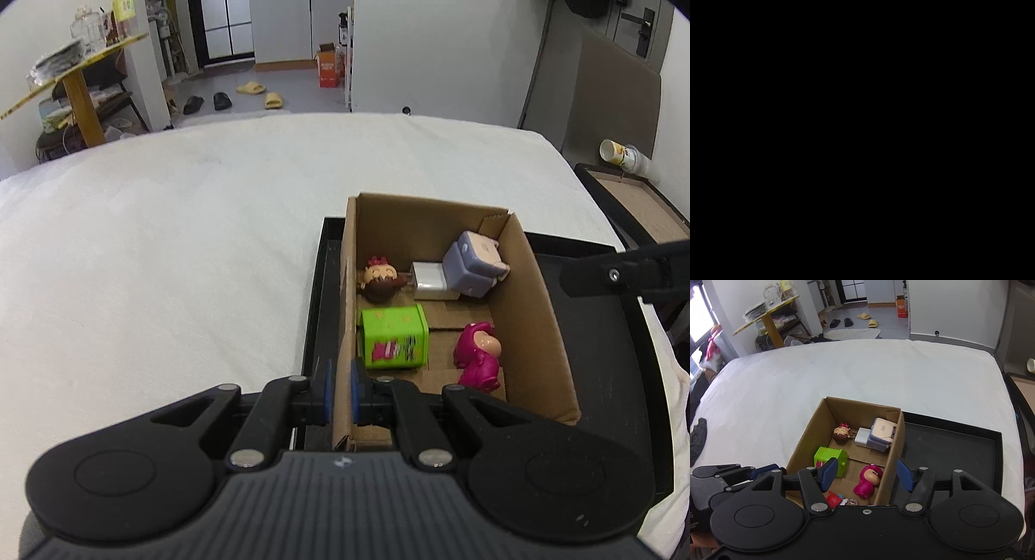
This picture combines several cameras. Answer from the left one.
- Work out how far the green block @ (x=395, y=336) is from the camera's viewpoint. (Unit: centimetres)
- The green block @ (x=395, y=336) sits about 24.4 centimetres away.
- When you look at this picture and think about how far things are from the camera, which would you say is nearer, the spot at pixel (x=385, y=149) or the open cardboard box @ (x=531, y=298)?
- The open cardboard box @ (x=531, y=298) is closer.
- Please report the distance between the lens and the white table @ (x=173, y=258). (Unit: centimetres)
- Depth: 36.0 centimetres.
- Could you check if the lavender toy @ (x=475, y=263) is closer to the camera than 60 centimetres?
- Yep
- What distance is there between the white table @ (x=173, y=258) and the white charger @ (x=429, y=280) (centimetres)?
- They're about 29.9 centimetres apart.
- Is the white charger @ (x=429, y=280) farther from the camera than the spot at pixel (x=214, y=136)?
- Nope
